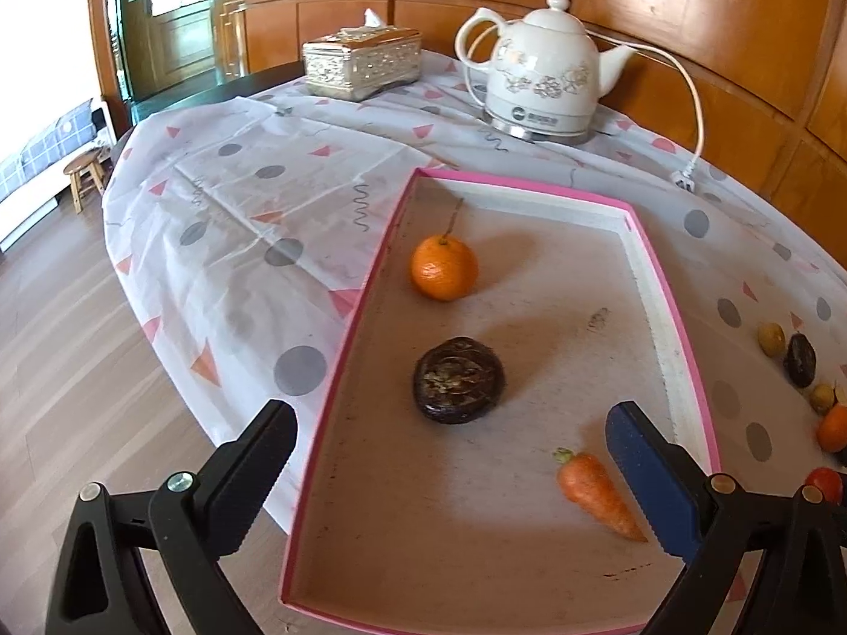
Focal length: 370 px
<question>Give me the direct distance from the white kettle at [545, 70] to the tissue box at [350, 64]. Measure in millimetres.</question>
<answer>roughly 277 mm</answer>
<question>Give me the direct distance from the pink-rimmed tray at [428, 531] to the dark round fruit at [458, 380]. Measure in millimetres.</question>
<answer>roughly 71 mm</answer>
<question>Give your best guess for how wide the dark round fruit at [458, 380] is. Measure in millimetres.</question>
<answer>roughly 45 mm</answer>
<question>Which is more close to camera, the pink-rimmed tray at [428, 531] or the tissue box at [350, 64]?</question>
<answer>the pink-rimmed tray</answer>
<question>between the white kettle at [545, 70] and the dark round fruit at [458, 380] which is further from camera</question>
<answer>the white kettle</answer>
